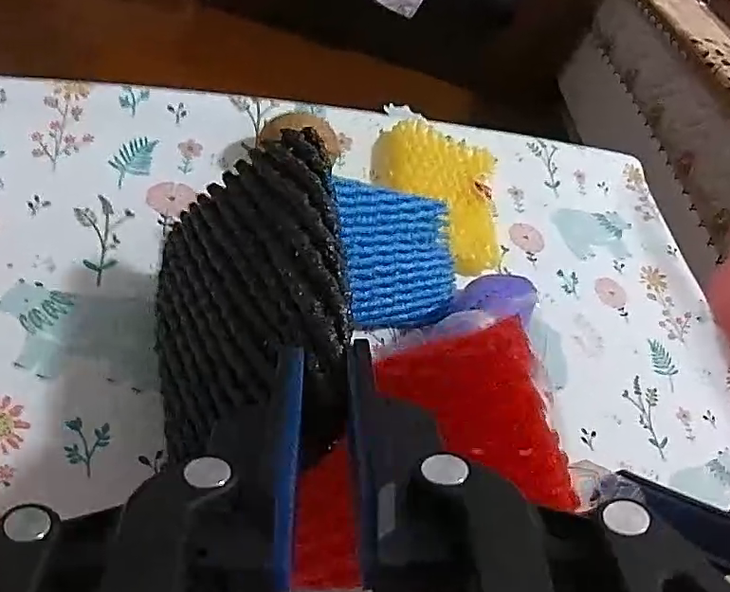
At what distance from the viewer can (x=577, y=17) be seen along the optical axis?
1.241m

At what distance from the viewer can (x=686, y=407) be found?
0.269m

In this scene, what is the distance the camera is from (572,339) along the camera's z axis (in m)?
0.272

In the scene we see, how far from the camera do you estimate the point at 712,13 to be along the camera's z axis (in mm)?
1104

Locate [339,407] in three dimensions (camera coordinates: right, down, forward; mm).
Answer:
(-5, 24, 122)

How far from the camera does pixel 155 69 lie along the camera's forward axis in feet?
3.605

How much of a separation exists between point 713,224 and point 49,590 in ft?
3.134

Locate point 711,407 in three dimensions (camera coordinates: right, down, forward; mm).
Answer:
(188, 67, 275)

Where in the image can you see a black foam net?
(238, 293)

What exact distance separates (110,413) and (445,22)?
1314 mm

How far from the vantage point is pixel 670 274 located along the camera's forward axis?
12.98 inches

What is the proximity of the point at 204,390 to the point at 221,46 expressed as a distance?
1.265m

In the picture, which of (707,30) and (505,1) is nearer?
(707,30)

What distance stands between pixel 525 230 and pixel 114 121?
219 millimetres

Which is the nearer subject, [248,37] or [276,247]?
[276,247]

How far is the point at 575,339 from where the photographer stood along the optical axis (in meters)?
0.273

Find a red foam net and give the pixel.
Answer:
(465,397)

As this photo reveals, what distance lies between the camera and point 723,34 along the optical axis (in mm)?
969

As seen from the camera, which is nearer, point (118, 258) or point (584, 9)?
point (118, 258)
